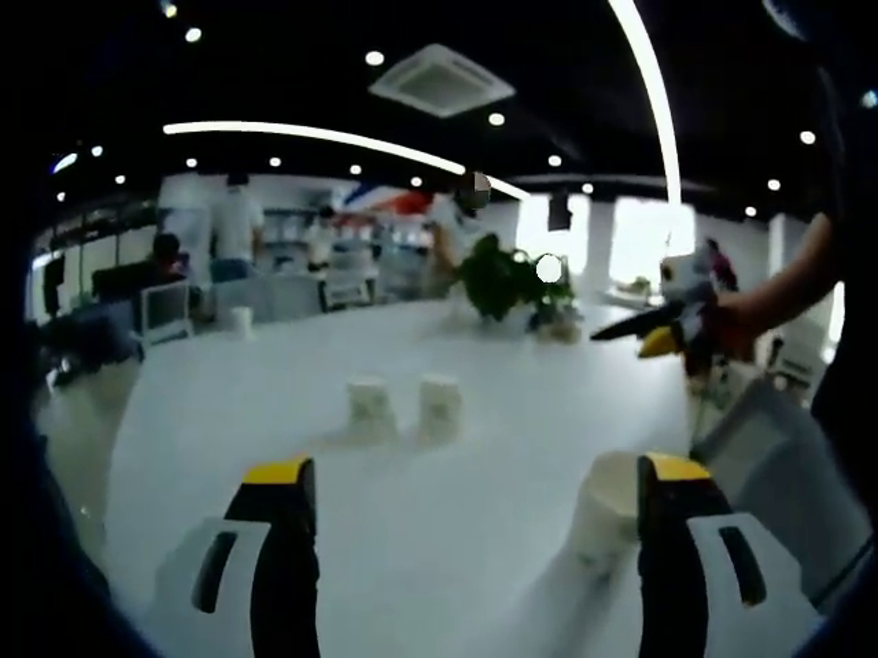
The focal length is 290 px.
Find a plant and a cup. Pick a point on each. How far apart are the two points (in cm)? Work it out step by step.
Plant: at (498, 277), depth ≈ 83.0 cm
Cup: at (441, 421), depth ≈ 36.4 cm
Gap in the image plane ≈ 30.4 cm
Depth gap = 83.0 − 36.4 = 46.6 cm
Straight-line distance = √(gap in the image plane² + depth gap²) = √(30.4² + 46.6²) = 55.6 cm
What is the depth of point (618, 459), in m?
0.20
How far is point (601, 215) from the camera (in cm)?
469.3
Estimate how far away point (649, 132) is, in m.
2.46
